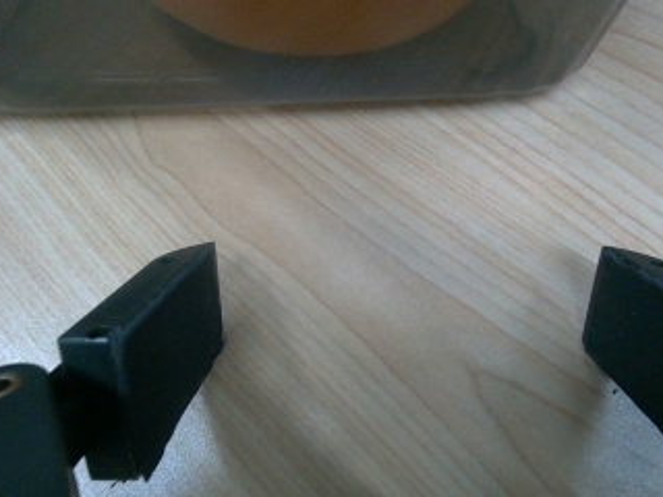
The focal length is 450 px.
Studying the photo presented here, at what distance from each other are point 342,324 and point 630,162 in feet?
0.298

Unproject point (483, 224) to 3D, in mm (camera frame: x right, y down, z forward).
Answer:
(39, -6, 112)

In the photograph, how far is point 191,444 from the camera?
9.3cm

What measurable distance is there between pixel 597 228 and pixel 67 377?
0.115 metres

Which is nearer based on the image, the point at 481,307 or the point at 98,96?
the point at 481,307

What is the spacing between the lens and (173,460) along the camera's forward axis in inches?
3.60

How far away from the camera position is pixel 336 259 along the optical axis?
110 mm

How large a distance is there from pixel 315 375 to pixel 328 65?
0.249 feet

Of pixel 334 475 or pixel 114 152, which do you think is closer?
pixel 334 475

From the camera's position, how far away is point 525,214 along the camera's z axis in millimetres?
113

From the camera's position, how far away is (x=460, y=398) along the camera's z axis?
0.306 feet

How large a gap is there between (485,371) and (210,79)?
0.098 metres

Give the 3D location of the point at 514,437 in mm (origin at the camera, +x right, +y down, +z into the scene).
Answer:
(37, 38, 89)

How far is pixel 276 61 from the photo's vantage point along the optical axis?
0.113 meters

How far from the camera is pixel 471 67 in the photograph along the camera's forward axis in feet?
0.377

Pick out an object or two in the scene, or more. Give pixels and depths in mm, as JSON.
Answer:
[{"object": "bin wall", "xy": [231, 83], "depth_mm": 120}]

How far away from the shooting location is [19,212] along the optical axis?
0.121 meters

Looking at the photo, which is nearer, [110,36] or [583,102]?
[110,36]
